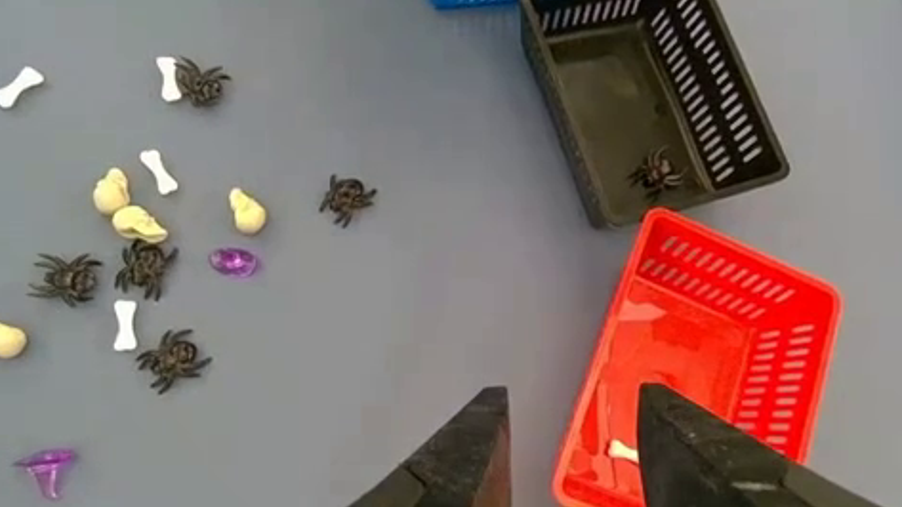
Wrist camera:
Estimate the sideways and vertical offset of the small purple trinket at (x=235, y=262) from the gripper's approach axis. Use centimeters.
left by 15.4 centimeters, down by 2.9 centimeters
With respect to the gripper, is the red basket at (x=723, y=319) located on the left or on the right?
right
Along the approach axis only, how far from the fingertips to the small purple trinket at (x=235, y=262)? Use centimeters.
21.4 centimeters
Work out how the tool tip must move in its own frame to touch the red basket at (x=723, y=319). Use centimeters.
right by 11.6 centimeters, down by 7.3 centimeters, forward by 24.8 centimeters
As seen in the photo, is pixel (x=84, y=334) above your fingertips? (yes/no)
yes
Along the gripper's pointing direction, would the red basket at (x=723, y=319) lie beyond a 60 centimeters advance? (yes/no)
no
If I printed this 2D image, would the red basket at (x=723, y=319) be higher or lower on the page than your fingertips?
higher
